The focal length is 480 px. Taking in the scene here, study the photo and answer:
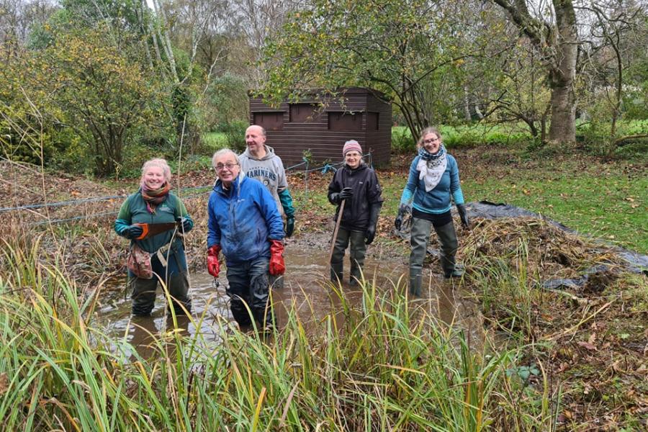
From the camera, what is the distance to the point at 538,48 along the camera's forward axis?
15078 millimetres

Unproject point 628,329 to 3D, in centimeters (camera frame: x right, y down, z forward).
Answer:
(242, 90, 386)

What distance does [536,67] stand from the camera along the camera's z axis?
15398mm

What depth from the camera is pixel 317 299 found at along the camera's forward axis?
532 cm

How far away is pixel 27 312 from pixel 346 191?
11.1 feet

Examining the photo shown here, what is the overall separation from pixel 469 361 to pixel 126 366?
63.2 inches

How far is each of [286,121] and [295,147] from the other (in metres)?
0.95

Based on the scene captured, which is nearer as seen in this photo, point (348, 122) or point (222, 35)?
point (348, 122)

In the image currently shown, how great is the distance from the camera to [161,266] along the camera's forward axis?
14.3 ft

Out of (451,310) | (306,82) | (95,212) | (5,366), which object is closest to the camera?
(5,366)

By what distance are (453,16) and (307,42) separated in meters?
3.86

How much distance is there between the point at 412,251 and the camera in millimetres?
5191

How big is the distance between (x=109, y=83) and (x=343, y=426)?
1420 cm

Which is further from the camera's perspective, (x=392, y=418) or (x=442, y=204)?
(x=442, y=204)

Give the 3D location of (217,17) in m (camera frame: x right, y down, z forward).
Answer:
(-6.11, -11.34, 27.69)

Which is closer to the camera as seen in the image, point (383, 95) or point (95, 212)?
point (95, 212)

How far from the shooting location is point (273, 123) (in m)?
17.4

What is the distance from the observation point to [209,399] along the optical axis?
197 centimetres

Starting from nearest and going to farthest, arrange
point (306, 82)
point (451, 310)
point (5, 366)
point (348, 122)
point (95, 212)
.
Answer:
point (5, 366)
point (451, 310)
point (95, 212)
point (306, 82)
point (348, 122)

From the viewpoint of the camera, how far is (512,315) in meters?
4.33

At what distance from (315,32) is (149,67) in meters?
7.71

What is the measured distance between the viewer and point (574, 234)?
6312mm

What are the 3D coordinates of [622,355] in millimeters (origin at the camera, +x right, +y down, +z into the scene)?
(2115, 987, 3432)
